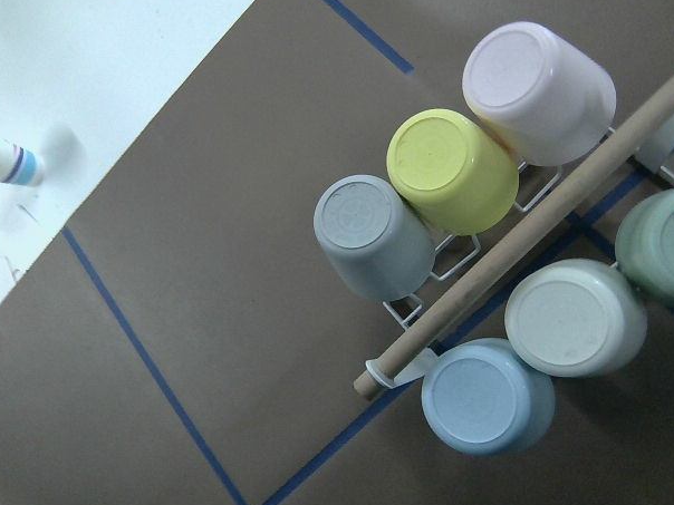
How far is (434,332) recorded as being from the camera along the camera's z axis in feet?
0.898

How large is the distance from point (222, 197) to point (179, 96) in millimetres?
137

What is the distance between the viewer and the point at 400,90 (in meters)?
0.487

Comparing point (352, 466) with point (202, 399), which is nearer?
point (352, 466)

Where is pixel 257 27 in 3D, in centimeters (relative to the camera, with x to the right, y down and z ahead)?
(-8.5, -24.1, 55.6)

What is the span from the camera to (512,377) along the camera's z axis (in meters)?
0.270

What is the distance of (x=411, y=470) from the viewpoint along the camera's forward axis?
0.443m

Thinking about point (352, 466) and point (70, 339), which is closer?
point (352, 466)

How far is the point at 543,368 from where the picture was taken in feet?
0.887

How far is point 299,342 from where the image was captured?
49.5cm

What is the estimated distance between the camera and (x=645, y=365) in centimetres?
38.9

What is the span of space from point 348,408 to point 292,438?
64mm

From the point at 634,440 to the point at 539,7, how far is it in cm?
36.0

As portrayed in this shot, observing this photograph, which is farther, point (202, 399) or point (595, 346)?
point (202, 399)

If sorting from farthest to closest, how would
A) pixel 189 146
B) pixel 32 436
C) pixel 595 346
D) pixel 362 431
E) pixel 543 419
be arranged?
pixel 32 436, pixel 189 146, pixel 362 431, pixel 543 419, pixel 595 346

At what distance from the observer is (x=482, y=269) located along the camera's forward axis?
0.268m

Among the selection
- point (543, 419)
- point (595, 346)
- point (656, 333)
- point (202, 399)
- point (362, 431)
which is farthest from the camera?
point (202, 399)

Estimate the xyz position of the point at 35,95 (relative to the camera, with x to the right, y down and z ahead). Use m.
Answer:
(-0.493, -0.257, 0.842)

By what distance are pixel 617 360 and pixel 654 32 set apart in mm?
296

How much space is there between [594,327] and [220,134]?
424 millimetres

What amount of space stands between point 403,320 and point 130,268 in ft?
1.055

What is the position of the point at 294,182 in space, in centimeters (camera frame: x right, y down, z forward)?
(-4.3, -7.0, 51.7)

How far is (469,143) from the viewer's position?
29.8 cm
